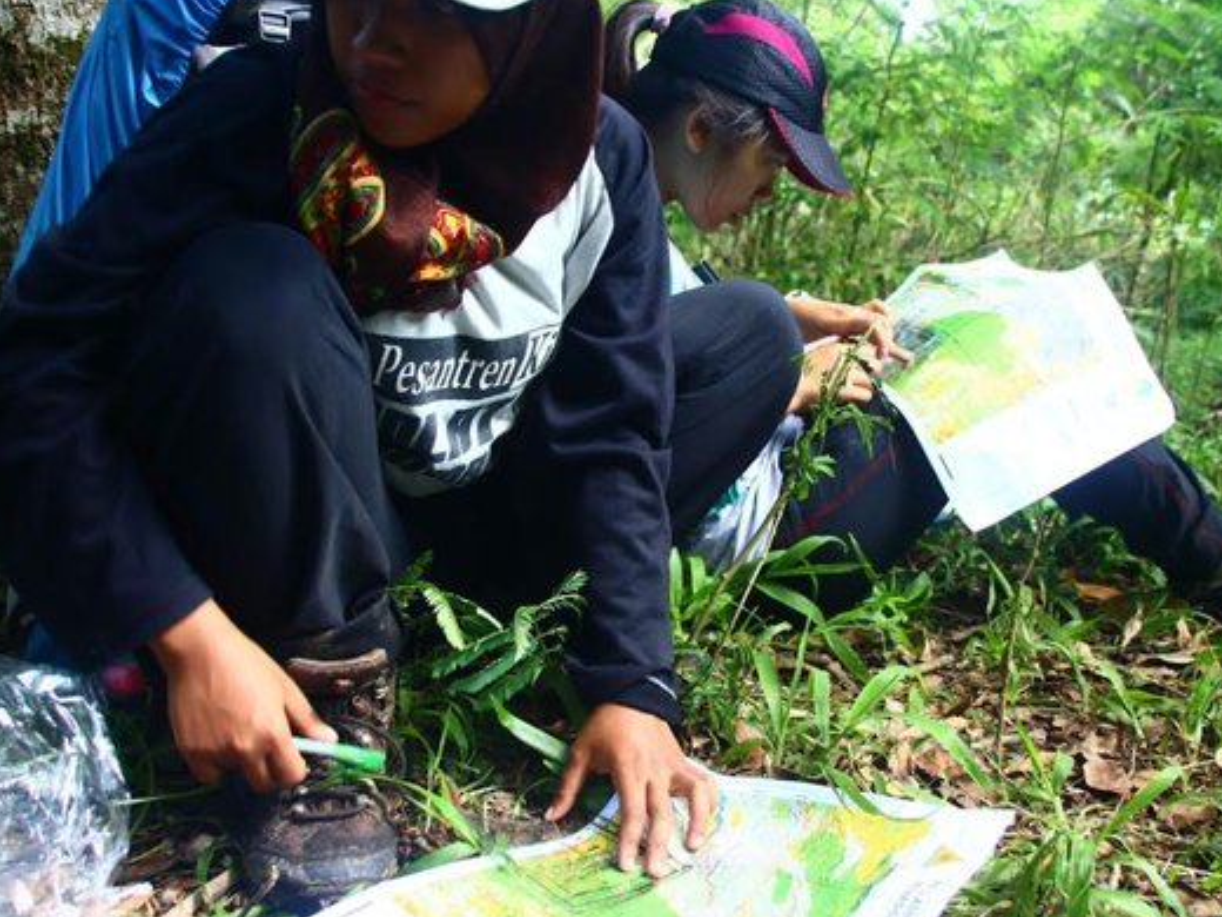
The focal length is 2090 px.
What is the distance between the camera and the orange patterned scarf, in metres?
1.87 meters.
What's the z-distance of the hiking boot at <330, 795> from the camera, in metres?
1.88 meters.
